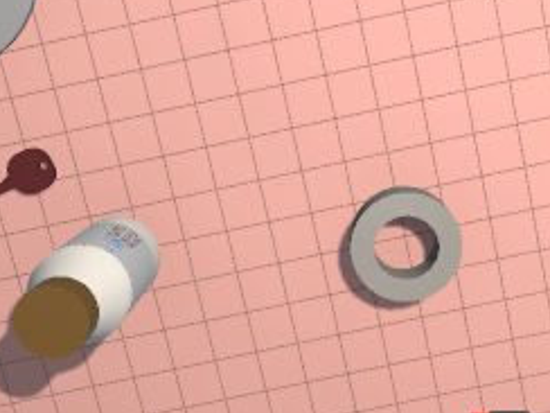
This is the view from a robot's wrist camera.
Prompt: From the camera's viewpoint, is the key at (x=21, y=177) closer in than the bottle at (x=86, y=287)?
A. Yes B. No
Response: B.

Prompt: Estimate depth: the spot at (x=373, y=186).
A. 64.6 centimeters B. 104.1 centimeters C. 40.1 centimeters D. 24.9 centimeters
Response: C.

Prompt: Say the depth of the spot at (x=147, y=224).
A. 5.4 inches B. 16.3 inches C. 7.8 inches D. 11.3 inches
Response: B.

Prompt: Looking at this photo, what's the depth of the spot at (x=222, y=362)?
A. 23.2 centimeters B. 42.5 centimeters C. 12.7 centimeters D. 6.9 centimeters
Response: B.

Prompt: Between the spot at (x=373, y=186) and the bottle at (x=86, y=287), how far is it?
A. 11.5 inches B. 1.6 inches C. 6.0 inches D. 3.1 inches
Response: C.

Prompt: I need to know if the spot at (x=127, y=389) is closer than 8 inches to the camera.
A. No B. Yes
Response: A.

